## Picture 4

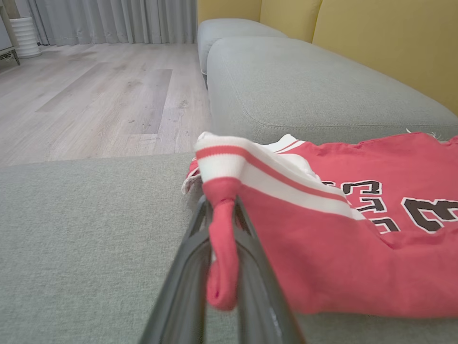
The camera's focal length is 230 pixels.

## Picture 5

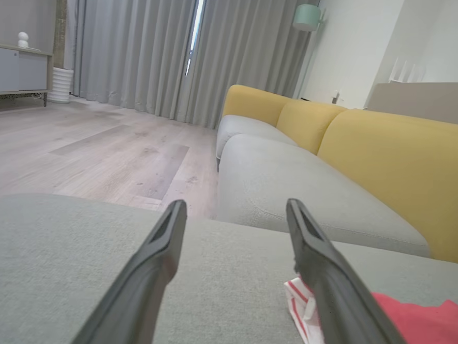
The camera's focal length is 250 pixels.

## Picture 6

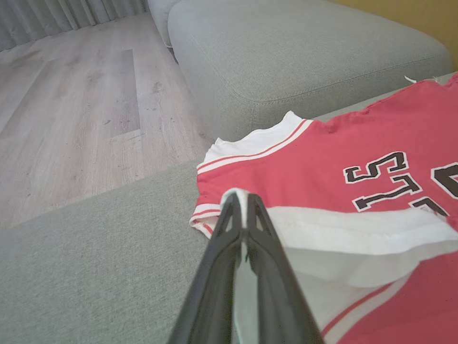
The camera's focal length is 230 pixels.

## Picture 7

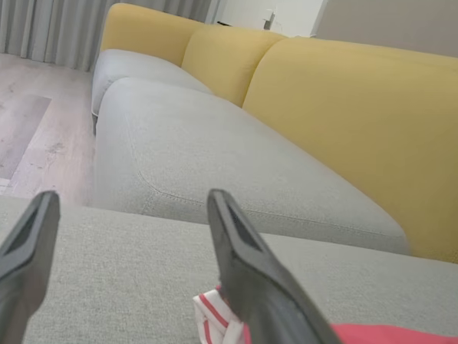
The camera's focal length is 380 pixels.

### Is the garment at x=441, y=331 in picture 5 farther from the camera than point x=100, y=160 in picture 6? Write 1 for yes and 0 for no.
0

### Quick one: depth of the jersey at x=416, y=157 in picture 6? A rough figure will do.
~9 in

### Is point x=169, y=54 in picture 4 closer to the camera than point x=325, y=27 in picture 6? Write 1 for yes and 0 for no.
0

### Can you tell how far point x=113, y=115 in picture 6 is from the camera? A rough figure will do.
~46 in

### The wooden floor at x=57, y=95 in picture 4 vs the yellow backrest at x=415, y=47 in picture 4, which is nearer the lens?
the yellow backrest

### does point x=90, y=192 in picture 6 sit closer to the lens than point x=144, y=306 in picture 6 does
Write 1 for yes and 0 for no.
0

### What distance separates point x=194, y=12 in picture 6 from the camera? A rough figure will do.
~36 in

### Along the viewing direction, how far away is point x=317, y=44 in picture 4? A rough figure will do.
~52 in

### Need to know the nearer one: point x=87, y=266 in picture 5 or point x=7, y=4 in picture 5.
point x=87, y=266 in picture 5

